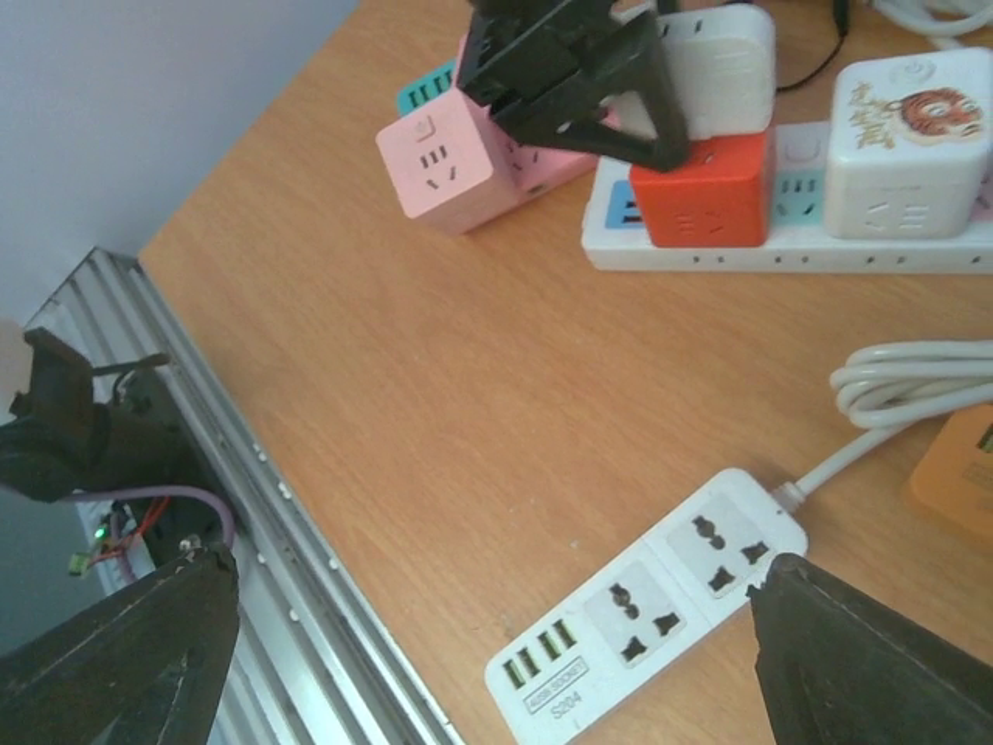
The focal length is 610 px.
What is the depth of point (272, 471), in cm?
43.4
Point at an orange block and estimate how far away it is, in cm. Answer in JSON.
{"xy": [954, 474], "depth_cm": 23.9}
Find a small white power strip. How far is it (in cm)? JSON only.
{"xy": [644, 613], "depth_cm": 26.9}
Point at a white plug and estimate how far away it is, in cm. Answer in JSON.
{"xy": [714, 70], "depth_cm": 23.9}
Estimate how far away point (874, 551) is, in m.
0.267
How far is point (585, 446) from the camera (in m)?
0.341
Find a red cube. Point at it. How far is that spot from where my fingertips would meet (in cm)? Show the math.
Where the fingertips would meet: at (496, 584), depth ≈ 9.5 cm
Red cube: at (706, 187), depth ≈ 27.2 cm
Forward = object depth - fingertip depth = 27.2 - 9.5 = 17.7 cm
Right of the fingertips ≈ 9.5 cm
Down from the fingertips ≈ -11.5 cm
Total distance = √(forward² + right² + down²) = √(17.7² + 9.5² + (-11.5)²) = 23.1 cm
